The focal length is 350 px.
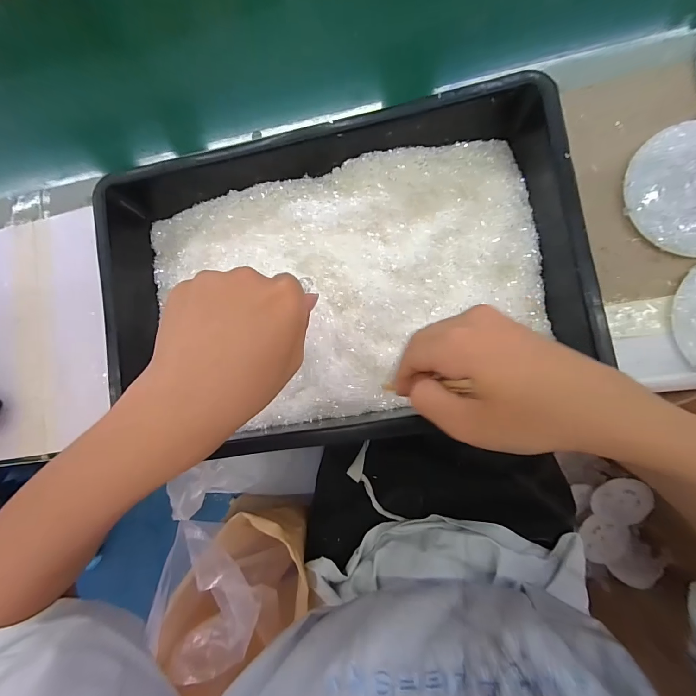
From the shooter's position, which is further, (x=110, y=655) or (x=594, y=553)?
(x=594, y=553)

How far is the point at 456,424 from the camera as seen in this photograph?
0.21m

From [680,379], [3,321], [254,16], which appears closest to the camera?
[680,379]

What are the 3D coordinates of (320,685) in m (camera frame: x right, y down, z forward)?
(-0.020, 0.238, 0.241)

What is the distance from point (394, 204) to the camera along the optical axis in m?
0.34

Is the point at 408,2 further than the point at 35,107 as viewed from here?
No

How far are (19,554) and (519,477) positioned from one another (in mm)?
512

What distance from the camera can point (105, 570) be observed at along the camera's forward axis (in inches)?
41.23

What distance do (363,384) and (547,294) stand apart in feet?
0.60

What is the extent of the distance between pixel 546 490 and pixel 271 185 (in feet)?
1.65

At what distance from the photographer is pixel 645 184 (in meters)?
0.35

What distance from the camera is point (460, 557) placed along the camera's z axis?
0.40 metres

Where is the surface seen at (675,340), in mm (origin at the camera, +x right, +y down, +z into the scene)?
(310, -7, 343)

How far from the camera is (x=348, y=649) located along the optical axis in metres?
0.28

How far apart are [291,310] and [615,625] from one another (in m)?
1.18

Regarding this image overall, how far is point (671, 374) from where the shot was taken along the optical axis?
0.35 metres

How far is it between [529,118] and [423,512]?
42.8 cm

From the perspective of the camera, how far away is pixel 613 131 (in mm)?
373

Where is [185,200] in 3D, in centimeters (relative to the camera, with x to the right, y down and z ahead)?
(-18.8, -17.0, 40.3)

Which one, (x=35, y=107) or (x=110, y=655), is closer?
(x=110, y=655)

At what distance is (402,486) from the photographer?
451 mm

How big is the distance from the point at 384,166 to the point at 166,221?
24.5 centimetres

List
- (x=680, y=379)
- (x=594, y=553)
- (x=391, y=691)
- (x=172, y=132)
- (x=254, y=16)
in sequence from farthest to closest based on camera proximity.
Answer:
(x=594, y=553) > (x=172, y=132) > (x=254, y=16) > (x=680, y=379) > (x=391, y=691)
